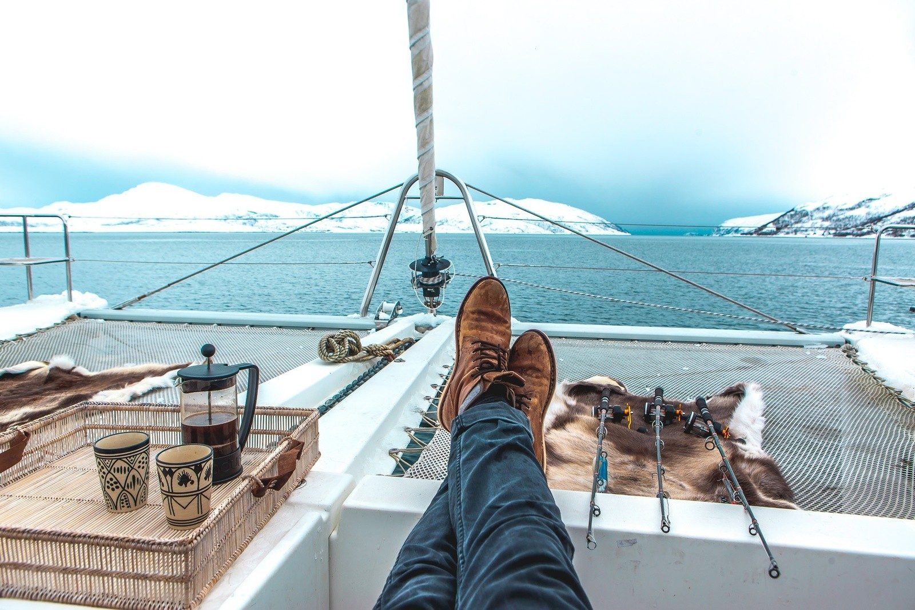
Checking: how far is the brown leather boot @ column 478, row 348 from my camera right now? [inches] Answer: About 52.0 inches
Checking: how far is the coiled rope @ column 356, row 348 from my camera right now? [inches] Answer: About 74.5 inches
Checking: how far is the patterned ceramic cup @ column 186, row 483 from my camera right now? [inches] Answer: About 29.9 inches
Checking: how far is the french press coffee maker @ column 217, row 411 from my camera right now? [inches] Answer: About 35.6 inches
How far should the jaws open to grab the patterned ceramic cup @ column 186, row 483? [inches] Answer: About 2.6 inches
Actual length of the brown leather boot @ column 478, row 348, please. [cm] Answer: About 34.4 centimetres
